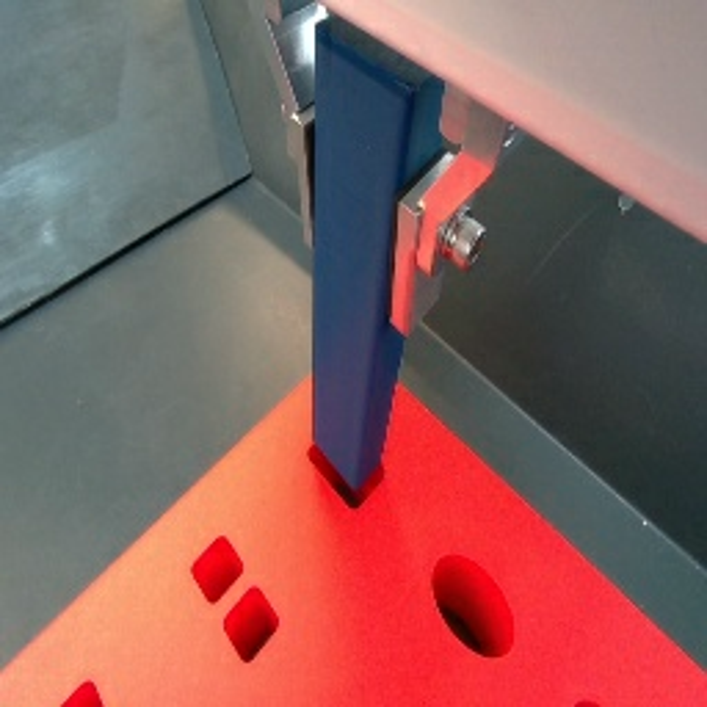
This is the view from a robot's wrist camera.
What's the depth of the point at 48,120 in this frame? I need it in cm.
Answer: 35.9 centimeters
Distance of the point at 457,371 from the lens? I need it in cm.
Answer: 31.0 centimeters
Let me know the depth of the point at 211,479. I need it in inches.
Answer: 8.4 inches
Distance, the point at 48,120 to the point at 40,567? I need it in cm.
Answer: 27.7 centimeters
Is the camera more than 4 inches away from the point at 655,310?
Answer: yes
